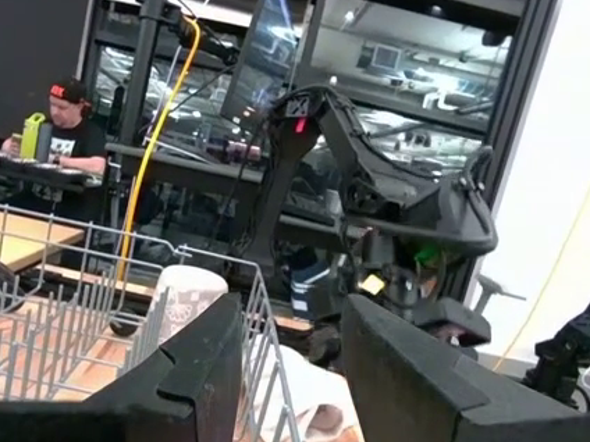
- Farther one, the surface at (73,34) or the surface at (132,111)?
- the surface at (73,34)
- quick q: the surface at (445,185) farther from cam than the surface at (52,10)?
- no
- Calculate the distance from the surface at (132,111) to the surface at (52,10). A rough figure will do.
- 182 cm
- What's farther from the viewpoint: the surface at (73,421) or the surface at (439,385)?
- the surface at (439,385)
